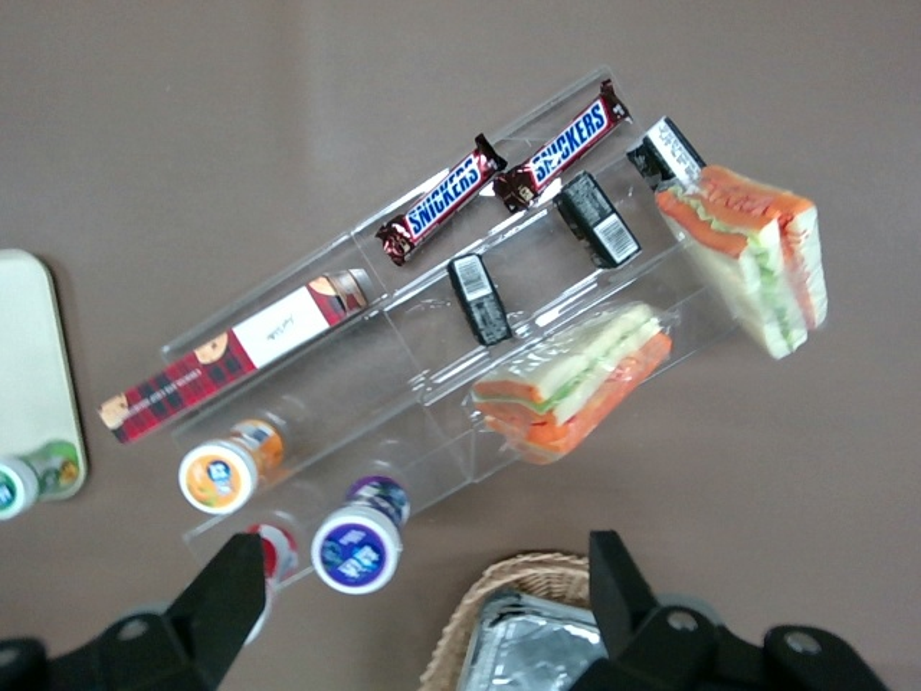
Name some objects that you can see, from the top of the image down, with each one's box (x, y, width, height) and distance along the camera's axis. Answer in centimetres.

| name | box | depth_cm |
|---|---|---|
| clear plastic tray | [163, 68, 571, 492] | 57.7 |
| Snickers chocolate bar | [494, 79, 136, 134] | 51.2 |
| Snickers chocolate bar | [626, 117, 79, 73] | 40.7 |
| Snickers chocolate bar | [376, 134, 131, 132] | 51.9 |
| wrapped sandwich | [656, 166, 171, 192] | 30.8 |
| Snickers chocolate bar | [554, 171, 86, 97] | 41.3 |
| Snickers chocolate bar | [448, 253, 64, 93] | 42.4 |
| wrapped sandwich | [472, 302, 200, 162] | 31.4 |
| white bottle purple label | [321, 475, 89, 112] | 35.6 |
| woven wicker basket | [420, 553, 170, 138] | 56.3 |
| silver foil package | [456, 589, 150, 102] | 52.5 |

